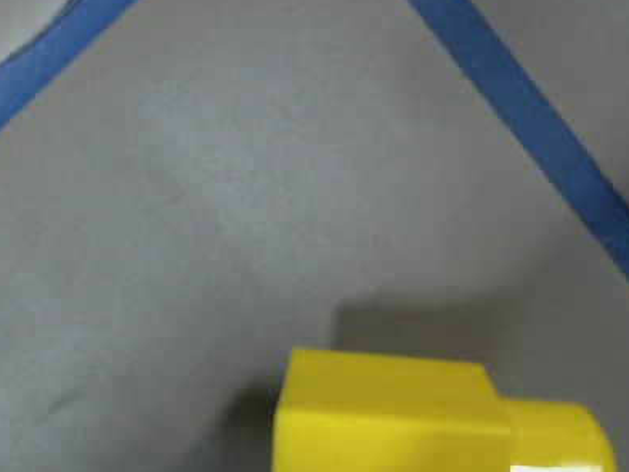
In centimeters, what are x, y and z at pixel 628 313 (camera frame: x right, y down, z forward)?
(7.0, 1.7, 16.1)

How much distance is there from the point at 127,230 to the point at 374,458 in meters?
0.085

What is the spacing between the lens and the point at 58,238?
6.77 inches

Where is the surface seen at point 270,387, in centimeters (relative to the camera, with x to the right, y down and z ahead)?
(-1.0, 3.5, 17.2)

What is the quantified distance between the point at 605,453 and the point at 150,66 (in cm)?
11.9

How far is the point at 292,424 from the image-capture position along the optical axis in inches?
4.37

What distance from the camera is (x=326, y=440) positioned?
4.37 inches

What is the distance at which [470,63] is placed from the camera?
0.156 m

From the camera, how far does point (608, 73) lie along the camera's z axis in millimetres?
154

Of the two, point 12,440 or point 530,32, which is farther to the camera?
point 12,440

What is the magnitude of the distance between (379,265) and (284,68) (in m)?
0.047

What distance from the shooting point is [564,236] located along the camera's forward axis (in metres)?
0.160

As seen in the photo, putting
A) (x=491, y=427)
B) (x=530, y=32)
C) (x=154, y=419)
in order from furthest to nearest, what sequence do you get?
1. (x=154, y=419)
2. (x=530, y=32)
3. (x=491, y=427)

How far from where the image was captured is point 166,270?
0.171m

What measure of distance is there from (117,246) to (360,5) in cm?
7.5

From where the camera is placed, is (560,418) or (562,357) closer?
(560,418)

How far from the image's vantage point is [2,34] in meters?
0.166

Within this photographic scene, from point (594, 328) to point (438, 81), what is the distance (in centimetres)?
6.5

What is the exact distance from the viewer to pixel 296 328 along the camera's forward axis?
0.557 feet

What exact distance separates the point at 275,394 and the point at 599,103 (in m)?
0.096

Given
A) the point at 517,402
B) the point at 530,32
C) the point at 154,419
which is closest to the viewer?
the point at 517,402

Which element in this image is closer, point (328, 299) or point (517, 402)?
point (517, 402)

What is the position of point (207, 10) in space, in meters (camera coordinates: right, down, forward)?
(-0.022, -0.047, 0.160)
